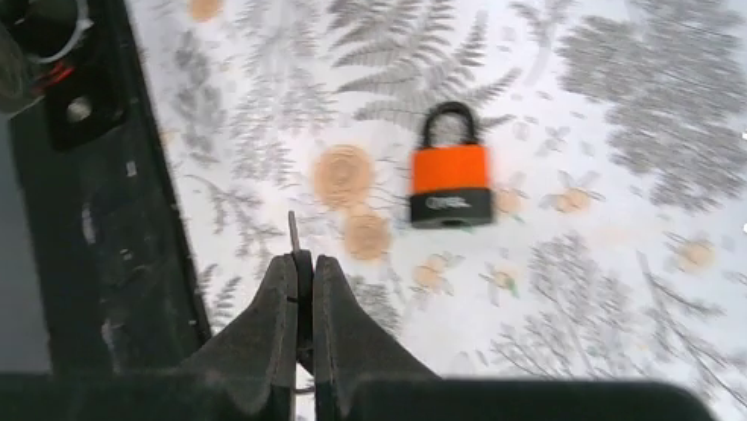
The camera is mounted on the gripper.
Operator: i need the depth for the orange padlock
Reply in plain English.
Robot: Looks like 32.1 centimeters.
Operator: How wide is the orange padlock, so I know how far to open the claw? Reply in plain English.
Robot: It measures about 4.1 centimeters.
